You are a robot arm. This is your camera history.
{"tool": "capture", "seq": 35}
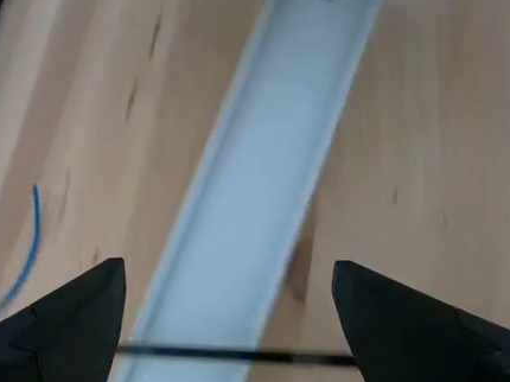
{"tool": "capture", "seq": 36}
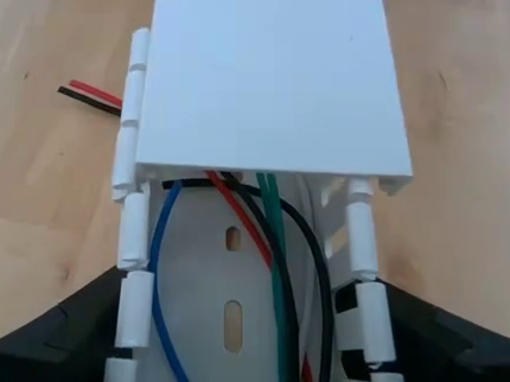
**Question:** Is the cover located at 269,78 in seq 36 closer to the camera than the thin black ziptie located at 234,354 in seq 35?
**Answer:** yep

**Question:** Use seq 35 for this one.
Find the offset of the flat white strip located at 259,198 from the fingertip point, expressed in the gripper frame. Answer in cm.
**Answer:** 1.6 centimetres to the right, 0.1 centimetres up and 7.2 centimetres forward

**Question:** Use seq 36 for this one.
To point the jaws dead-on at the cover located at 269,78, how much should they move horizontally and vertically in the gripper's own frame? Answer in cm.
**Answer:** 0.5 centimetres to the right and 5.4 centimetres up

